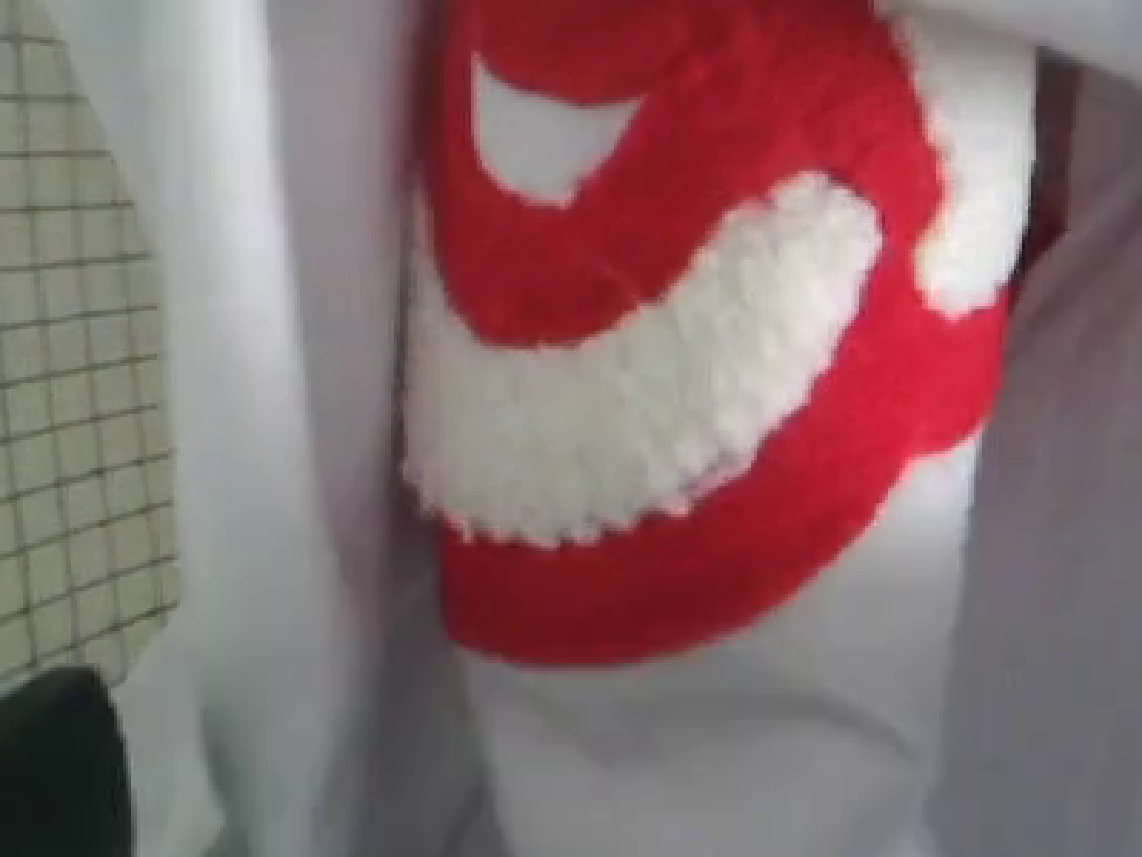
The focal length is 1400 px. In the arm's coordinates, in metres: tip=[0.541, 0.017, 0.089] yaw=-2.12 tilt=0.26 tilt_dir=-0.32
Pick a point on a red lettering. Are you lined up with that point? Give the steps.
Red lettering: pixel (683, 584)
Spot straight below the gripper: (694, 749)
Gap right in the picture ≈ -0.002 m
Gap up in the picture ≈ 0.016 m
Picture right, in the arm's axes = (cos(yaw), sin(yaw)) = (cos(-2.12), sin(-2.12)) = (-0.522, -0.853)
Picture up, in the arm's axes = (-sin(yaw), cos(yaw)) = (0.853, -0.522)
Move = gap right × picture right + gap up × picture up = -0.002 × (-0.522, -0.853) + 0.016 × (0.853, -0.522) = (0.015, -0.007) m
New position = tip + move = (0.541, 0.017) + (0.015, -0.007) = (0.556, 0.010) m
Length of the move = √(0.015² + (-0.007)²) = 0.017 m
Lined up (within 0.02 m)? 0.017 < 0.02, so yes
